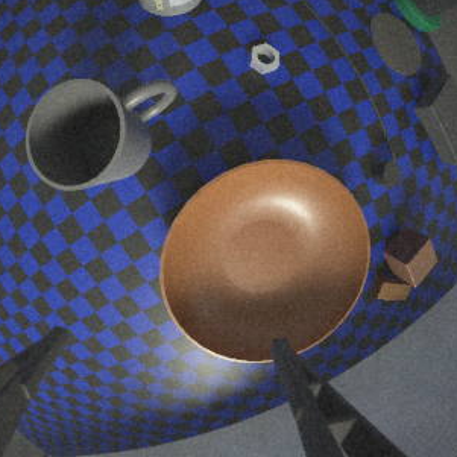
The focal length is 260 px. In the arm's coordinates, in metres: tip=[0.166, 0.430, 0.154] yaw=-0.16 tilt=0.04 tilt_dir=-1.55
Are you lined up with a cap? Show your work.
Cap: pixel (386, 173)
Going straight down, the gripper lands at: (183, 238)
Gap right in the image ≈ 0.203 m
Gap up in the image ≈ 0.072 m
Image right, in the arm's axes = (cos(yaw), sin(yaw)) = (cos(-0.16), sin(-0.16)) = (0.987, -0.159)
Image up, in the arm's axes = (-sin(yaw), cos(yaw)) = (0.159, 0.987)
Move = gap right × image right + gap up × image up = 0.203 × (0.987, -0.159) + 0.072 × (0.159, 0.987) = (0.212, 0.039) m
Goal = tip + move = (0.166, 0.430) + (0.212, 0.039) = (0.378, 0.469) m
Length of the move = √(0.212² + 0.039²) = 0.216 m
Lined up (within 0.02 m)? 0.216 ≥ 0.02, so no
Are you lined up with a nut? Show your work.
Nut: pixel (264, 52)
Going straight down, the gripper lands at: (183, 238)
Gap right in the image ≈ 0.071 m
Gap up in the image ≈ 0.179 m
Image right, in the arm's axes = (cos(yaw), sin(yaw)) = (cos(-0.16), sin(-0.16)) = (0.987, -0.159)
Image up, in the arm's axes = (-sin(yaw), cos(yaw)) = (0.159, 0.987)
Move = gap right × image right + gap up × image up = 0.071 × (0.987, -0.159) + 0.179 × (0.159, 0.987) = (0.099, 0.165) m
Goal = tip + move = (0.166, 0.430) + (0.099, 0.165) = (0.265, 0.595) m
Length of the move = √(0.099² + 0.165²) = 0.192 m
Lined up (within 0.02 m)? 0.192 ≥ 0.02, so no
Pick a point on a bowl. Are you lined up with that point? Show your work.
Bowl: pixel (264, 260)
Going straight down, the gripper lands at: (183, 238)
Gap right in the image ≈ 0.082 m
Gap up in the image ≈ -0.028 m
Image right, in the arm's axes = (cos(yaw), sin(yaw)) = (cos(-0.16), sin(-0.16)) = (0.987, -0.159)
Image up, in the arm's axes = (-sin(yaw), cos(yaw)) = (0.159, 0.987)
Move = gap right × image right + gap up × image up = 0.082 × (0.987, -0.159) + (-0.028) × (0.159, 0.987) = (0.076, -0.041) m
Goal = tip + move = (0.166, 0.430) + (0.076, -0.041) = (0.242, 0.389) m
Length of the move = √(0.076² + (-0.041)²) = 0.086 m
Lined up (within 0.02 m)? 0.086 ≥ 0.02, so no
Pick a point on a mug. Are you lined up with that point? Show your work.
Mug: pixel (91, 132)
Going straight down, the gripper lands at: (183, 238)
Gap right in the image ≈ -0.090 m
Gap up in the image ≈ 0.095 m
Image right, in the arm's axes = (cos(yaw), sin(yaw)) = (cos(-0.16), sin(-0.16)) = (0.987, -0.159)
Image up, in the arm's axes = (-sin(yaw), cos(yaw)) = (0.159, 0.987)
Move = gap right × image right + gap up × image up = -0.090 × (0.987, -0.159) + 0.095 × (0.159, 0.987) = (-0.074, 0.108) m
Goal = tip + move = (0.166, 0.430) + (-0.074, 0.108) = (0.092, 0.538) m
Length of the move = √((-0.074)² + 0.108²) = 0.131 m
Lined up (within 0.02 m)? 0.131 ≥ 0.02, so no
